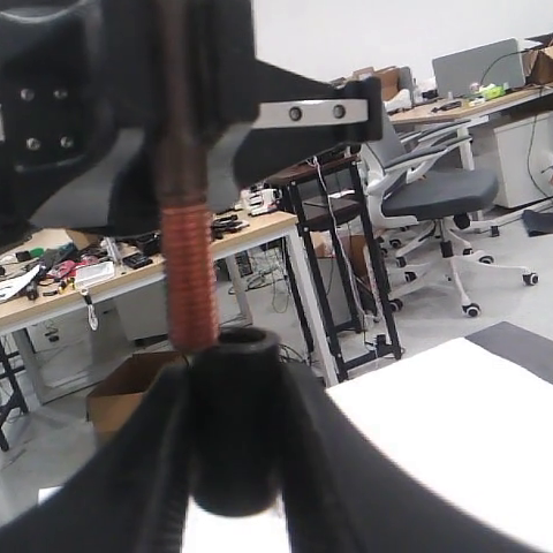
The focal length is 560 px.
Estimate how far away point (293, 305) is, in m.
3.06
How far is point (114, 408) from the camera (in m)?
2.15
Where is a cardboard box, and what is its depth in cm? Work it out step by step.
Location: (119, 394)
Edges: (92, 424), (158, 353)
Size in pixels = √((158 − 92)² + (424 − 353)²) = 97 px
True size ≈ 37.7 cm
Distance from the camera = focal length × true size ÷ size in pixels = 560 × 37.7 ÷ 97 = 217.6 cm
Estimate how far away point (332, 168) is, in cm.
210.5
